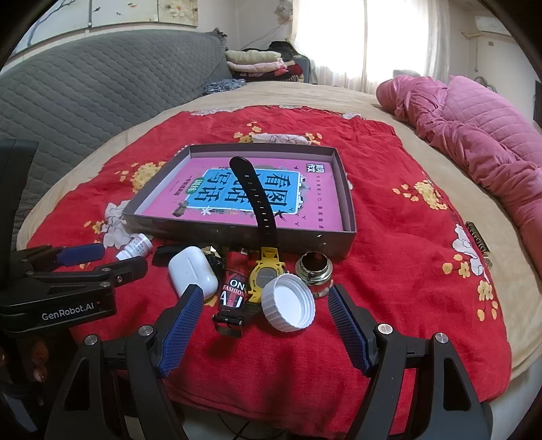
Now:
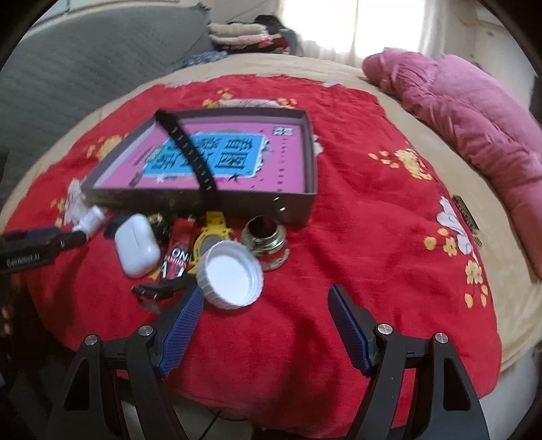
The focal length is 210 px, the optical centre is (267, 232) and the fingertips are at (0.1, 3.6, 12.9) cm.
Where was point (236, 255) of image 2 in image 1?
[292, 285]
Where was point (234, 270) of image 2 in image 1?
[291, 299]
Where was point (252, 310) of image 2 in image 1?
[307, 332]
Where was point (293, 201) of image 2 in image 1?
[334, 237]
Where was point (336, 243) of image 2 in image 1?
[372, 273]
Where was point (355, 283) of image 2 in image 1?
[388, 306]
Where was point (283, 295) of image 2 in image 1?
[331, 318]
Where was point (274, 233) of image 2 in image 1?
[325, 267]
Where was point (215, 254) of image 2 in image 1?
[278, 285]
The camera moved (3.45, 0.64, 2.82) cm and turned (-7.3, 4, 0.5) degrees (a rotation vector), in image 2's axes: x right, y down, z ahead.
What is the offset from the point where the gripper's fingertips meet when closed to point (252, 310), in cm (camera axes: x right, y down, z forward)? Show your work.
Same point in image 1: (307, 332)
Lens distortion: too large to triangulate
Estimated depth ≈ 15.0 cm
Right of the camera ≈ -1.1 cm
Down from the camera ≈ 5.9 cm
From the fingertips = (right, down, depth) - fingertips = (-1.1, 5.9, 15.0) - (0.1, 3.6, 12.9) = (-1.2, 2.3, 2.1) cm
Between the fingers? no
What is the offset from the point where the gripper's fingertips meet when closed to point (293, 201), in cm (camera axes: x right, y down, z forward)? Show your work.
Same point in image 1: (334, 237)
Lens distortion: too large to triangulate
Estimated depth ≈ 18.3 cm
Right of the camera = (x - centre x) * depth / focal length = (293 - 267) * 18.3 / 210 = 2.3 cm
Down from the camera = (y - centre y) * depth / focal length = (201 - 232) * 18.3 / 210 = -2.7 cm
From the fingertips = (right, down, depth) - fingertips = (2.3, -2.7, 18.3) - (0.1, 3.6, 12.9) = (2.2, -6.3, 5.4) cm
Between the fingers? no
